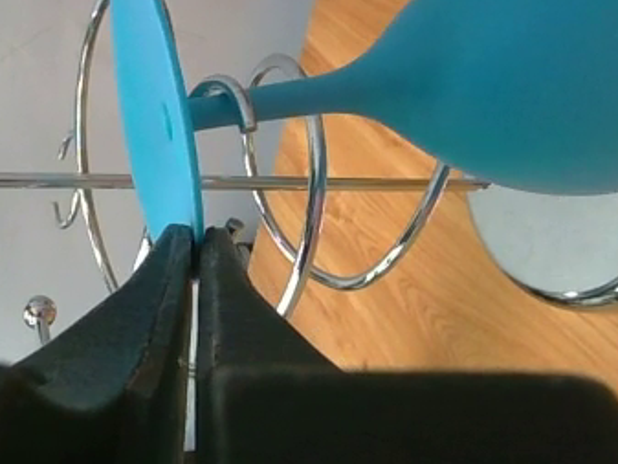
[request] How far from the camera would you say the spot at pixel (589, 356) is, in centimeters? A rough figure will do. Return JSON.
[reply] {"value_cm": 37}
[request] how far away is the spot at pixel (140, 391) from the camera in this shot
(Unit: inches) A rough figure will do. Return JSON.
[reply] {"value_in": 3}
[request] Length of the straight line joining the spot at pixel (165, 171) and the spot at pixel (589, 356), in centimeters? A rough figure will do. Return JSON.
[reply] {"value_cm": 28}
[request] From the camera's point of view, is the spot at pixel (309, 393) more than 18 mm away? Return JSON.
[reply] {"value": true}
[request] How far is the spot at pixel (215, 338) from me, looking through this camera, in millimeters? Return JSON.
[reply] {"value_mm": 88}
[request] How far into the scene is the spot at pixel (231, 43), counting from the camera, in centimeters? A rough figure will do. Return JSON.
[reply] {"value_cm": 67}
